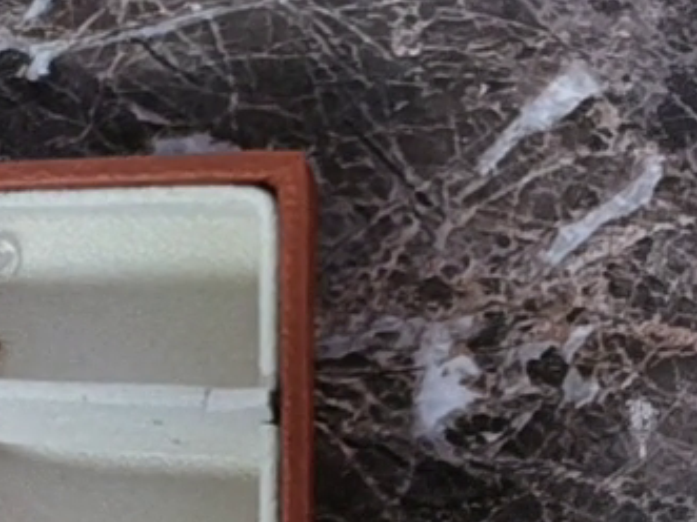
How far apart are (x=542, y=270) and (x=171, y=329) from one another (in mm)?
52

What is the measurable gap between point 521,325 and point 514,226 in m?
0.01

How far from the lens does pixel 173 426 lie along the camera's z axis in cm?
8.1

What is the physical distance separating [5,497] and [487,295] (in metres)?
0.08

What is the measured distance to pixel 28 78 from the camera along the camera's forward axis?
101 mm

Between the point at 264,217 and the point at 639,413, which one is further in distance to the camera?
the point at 639,413

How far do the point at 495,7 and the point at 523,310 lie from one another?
4.4 cm

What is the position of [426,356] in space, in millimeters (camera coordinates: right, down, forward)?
(11, 13, 100)

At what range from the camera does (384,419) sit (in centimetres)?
9.9

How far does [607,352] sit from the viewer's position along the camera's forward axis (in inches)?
3.92

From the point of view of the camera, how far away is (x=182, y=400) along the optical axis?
0.07 metres

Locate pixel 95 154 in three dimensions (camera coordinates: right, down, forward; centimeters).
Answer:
(-3.7, -1.6, 10.1)

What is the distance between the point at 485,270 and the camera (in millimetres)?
100

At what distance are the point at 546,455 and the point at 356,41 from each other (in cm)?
6.6

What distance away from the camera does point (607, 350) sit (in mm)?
100

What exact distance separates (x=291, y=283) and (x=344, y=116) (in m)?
0.03

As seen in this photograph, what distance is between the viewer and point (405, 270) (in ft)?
0.33

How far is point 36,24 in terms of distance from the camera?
0.333 ft

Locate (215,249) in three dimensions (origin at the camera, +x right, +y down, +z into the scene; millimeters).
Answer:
(-18, -2, 96)
